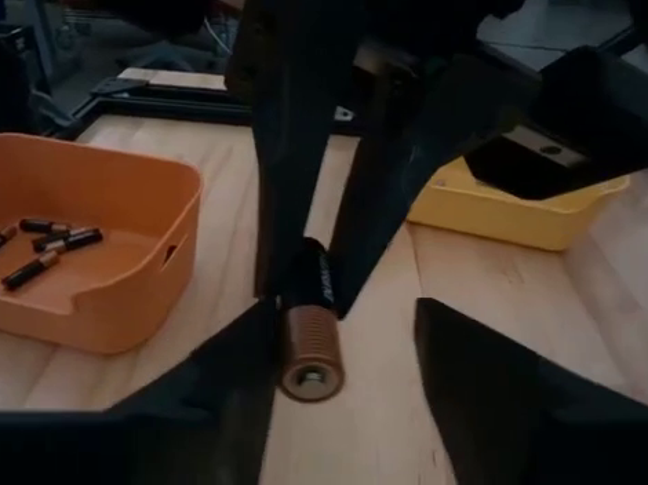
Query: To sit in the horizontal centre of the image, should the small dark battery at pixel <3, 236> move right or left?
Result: right
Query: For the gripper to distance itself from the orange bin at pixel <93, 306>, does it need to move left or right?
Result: right
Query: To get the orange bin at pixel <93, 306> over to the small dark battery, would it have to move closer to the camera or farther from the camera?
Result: farther
